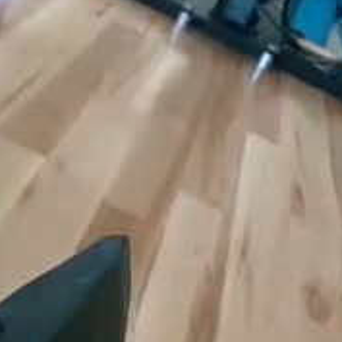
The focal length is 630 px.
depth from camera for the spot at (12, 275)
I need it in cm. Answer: 30.8 cm.
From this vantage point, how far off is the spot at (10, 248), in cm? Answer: 32.3 cm.
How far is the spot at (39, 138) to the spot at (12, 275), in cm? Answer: 13.5 cm.
